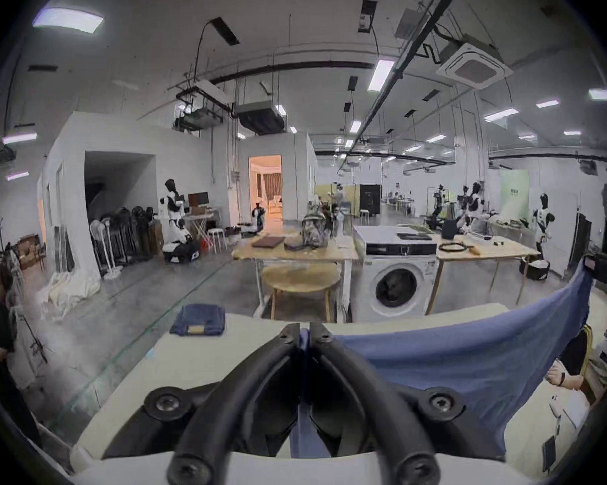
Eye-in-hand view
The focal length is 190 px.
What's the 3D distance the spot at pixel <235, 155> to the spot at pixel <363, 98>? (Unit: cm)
560.9 cm
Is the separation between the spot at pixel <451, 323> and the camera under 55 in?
Yes
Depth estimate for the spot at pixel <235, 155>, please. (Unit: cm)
562.2 cm
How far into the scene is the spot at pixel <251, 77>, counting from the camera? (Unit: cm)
449.0 cm
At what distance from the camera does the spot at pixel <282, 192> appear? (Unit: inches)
238.8 in
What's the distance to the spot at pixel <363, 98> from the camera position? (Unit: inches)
240.3 in
